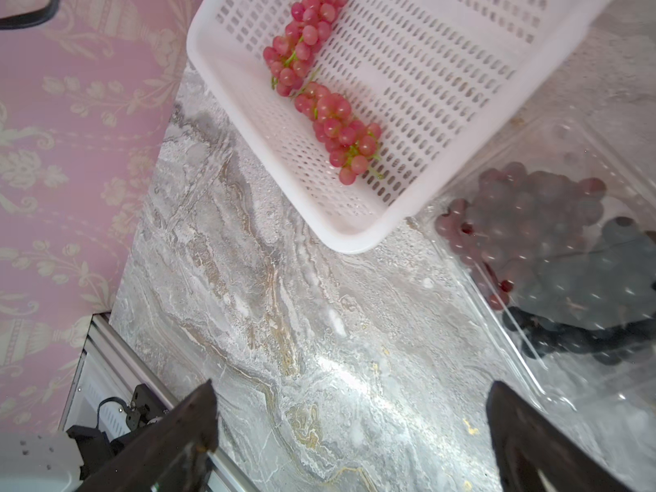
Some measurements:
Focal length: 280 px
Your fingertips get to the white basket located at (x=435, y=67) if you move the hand 9.4 cm right, 11.2 cm up and 28.7 cm forward.
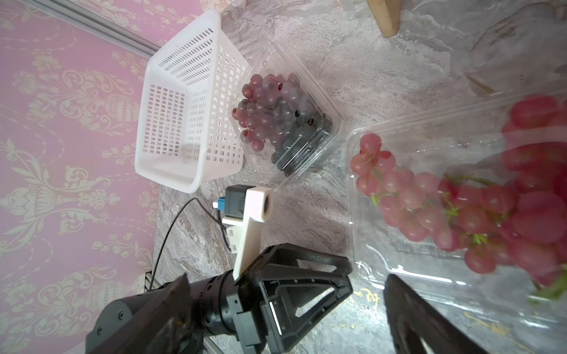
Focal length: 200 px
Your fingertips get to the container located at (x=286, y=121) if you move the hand 0.2 cm right, 3.3 cm up and 18.1 cm forward.
